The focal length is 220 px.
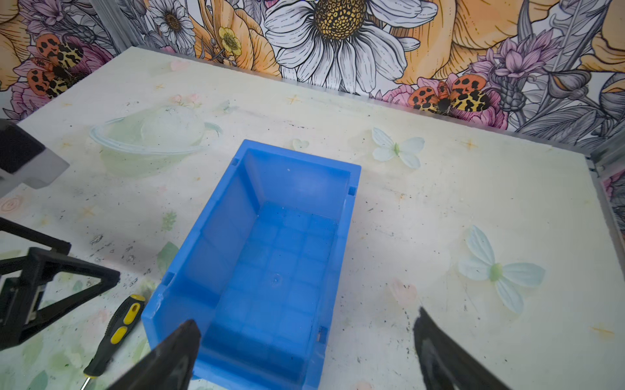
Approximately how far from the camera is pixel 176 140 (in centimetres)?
44.1

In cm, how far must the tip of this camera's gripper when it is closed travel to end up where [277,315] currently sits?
20.9

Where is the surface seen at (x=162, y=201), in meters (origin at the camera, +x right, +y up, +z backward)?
(-0.246, 0.006, -0.372)

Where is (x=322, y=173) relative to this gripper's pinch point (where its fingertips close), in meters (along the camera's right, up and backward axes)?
(0.021, 0.087, -0.176)

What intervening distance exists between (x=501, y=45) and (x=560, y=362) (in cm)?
44.7

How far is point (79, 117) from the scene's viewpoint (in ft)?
1.58

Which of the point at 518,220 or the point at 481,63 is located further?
the point at 481,63

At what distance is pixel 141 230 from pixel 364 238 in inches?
13.84

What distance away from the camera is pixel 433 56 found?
42.2cm

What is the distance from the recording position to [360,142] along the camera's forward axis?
0.43m

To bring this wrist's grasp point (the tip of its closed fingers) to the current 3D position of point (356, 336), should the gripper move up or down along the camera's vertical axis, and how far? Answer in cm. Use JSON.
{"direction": "down", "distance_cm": 10.3}

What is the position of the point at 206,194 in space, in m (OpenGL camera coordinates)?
(-0.172, 0.017, -0.378)

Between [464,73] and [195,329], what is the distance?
0.56 meters

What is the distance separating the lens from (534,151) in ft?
1.37

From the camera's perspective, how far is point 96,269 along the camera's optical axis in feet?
0.69

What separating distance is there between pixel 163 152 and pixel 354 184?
38.7 centimetres

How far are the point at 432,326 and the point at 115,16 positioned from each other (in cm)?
95.5

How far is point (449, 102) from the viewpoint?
0.47m

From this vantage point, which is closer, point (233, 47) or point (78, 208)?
point (78, 208)

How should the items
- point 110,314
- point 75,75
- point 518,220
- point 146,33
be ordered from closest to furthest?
point 110,314
point 518,220
point 75,75
point 146,33

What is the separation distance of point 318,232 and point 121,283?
286 millimetres

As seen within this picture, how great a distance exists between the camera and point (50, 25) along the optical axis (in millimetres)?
520

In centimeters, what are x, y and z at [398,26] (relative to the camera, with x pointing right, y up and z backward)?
(17.0, 31.1, -40.5)

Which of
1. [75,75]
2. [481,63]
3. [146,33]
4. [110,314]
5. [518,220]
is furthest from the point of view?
[146,33]

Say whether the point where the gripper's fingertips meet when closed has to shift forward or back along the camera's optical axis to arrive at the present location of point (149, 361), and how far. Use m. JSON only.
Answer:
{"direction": "back", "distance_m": 0.024}

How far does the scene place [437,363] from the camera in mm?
75

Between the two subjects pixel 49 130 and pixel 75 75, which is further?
pixel 75 75
